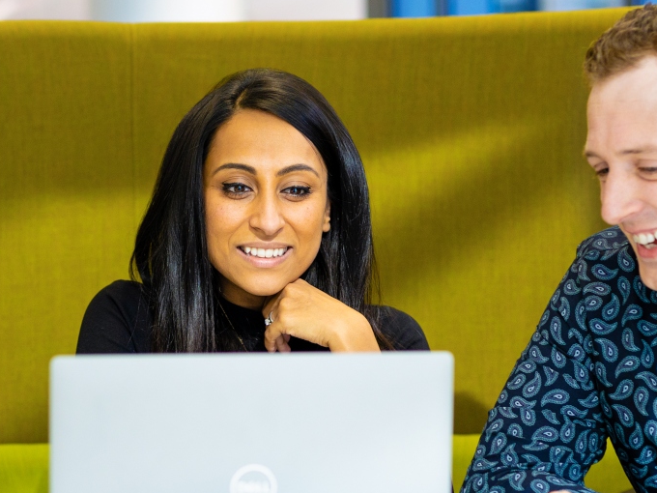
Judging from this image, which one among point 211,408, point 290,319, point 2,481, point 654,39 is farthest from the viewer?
point 2,481

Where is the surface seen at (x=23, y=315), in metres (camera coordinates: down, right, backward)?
(0.15, -0.67, -2.70)

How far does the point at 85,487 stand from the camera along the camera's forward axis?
1.02 metres

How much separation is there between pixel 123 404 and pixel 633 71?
0.90 meters

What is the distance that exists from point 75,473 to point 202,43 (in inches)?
74.8

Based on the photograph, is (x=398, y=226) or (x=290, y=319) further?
(x=398, y=226)

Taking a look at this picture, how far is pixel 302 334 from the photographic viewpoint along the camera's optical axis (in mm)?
2093

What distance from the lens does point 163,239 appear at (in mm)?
2212

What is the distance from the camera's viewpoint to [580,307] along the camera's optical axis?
178cm

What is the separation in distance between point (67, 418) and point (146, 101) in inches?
72.6

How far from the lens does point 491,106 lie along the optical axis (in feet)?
9.39

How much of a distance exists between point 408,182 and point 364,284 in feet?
2.02

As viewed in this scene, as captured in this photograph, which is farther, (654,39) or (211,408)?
(654,39)

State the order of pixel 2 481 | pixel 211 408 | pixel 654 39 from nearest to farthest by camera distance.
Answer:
pixel 211 408 < pixel 654 39 < pixel 2 481

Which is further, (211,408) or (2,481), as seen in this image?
(2,481)

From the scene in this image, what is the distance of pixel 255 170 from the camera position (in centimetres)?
217

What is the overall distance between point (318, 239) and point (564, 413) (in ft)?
2.05

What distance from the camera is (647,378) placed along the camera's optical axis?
1.71 m

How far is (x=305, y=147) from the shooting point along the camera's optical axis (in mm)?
2208

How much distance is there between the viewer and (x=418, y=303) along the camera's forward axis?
9.37ft

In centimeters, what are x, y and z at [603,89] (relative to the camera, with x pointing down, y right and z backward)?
(-20, 35, -166)

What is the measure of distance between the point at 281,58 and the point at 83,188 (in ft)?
1.73

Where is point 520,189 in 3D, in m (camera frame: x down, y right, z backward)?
(-0.13, 0.43, -2.86)
